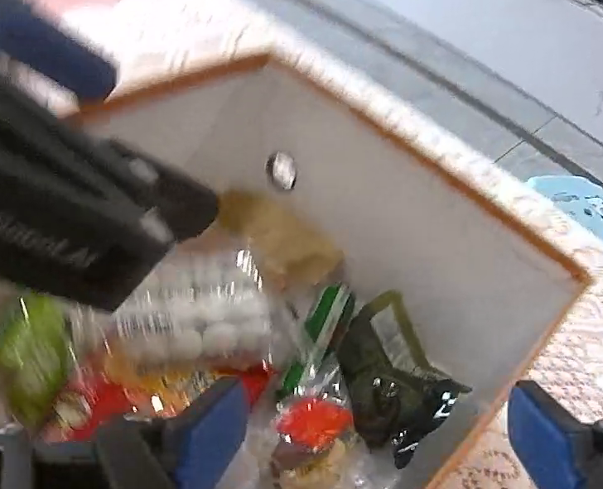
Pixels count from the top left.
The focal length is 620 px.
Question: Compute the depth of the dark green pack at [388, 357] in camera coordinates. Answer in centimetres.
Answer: The depth is 31.6cm.

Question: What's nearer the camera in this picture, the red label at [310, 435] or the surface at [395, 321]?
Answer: That's the red label at [310, 435].

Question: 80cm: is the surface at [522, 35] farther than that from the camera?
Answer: Yes

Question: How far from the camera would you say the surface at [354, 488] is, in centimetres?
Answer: Close to 25.5cm.

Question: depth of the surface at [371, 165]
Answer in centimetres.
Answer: Maybe 31.4cm.

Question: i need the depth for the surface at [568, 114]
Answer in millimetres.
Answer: It's roughly 1518mm from the lens.

